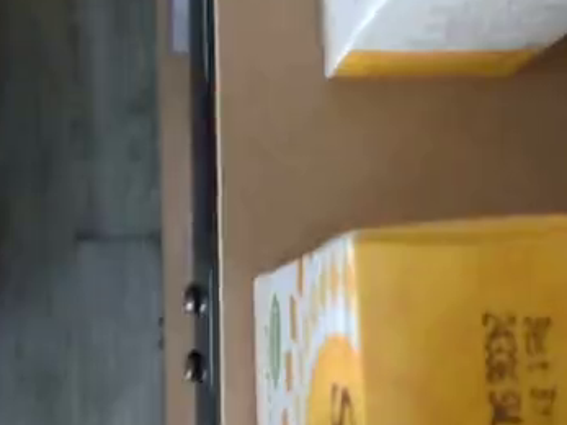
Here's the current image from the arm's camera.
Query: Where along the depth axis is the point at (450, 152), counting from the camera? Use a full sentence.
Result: Relative to the camera, the point at (450, 152) sits at a depth of 10.3 inches.
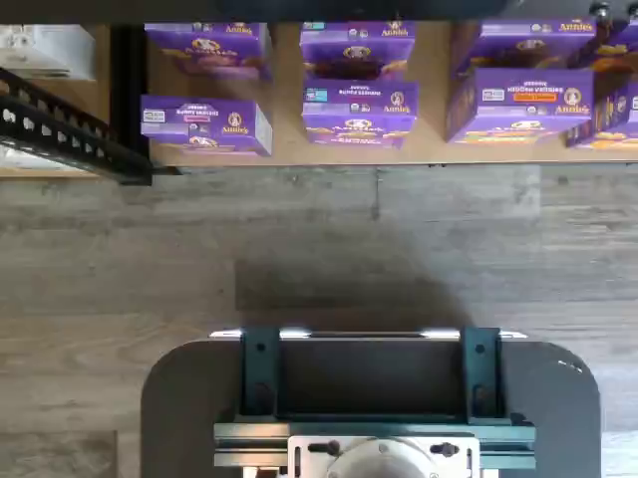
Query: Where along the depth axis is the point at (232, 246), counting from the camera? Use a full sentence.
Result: Relative to the camera, the point at (232, 246) sits at a depth of 39.5 inches.
